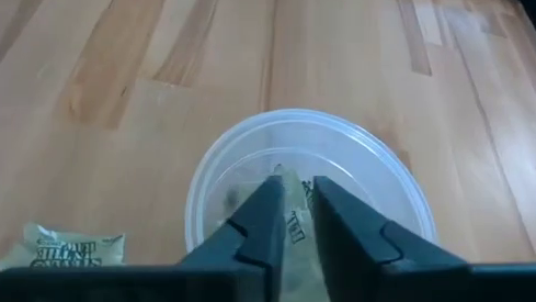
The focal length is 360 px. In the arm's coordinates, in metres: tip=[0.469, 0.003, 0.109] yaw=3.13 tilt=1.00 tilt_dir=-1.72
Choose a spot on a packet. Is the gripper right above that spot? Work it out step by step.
Packet: at (294, 226)
Going straight down, the gripper lands at: (246, 286)
Error right in the image ≈ 0.008 m
Error up in the image ≈ 0.006 m
Image right, in the arm's axes = (cos(yaw), sin(yaw)) = (cos(3.13), sin(3.13)) = (-1.000, 0.012)
Image up, in the arm's axes = (-sin(yaw), cos(yaw)) = (-0.012, -1.000)
Move = error right · image right + error up · image up = 0.008 · (-1.000, 0.012) + 0.006 · (-0.012, -1.000) = (-0.008, -0.006) m
Goal = tip + move = (0.469, 0.003) + (-0.008, -0.006) = (0.461, -0.003) m
Length of the move = √((-0.008)² + (-0.006)²) = 0.010 m
Lined up (within 0.02 m)? 0.010 < 0.02, so yes
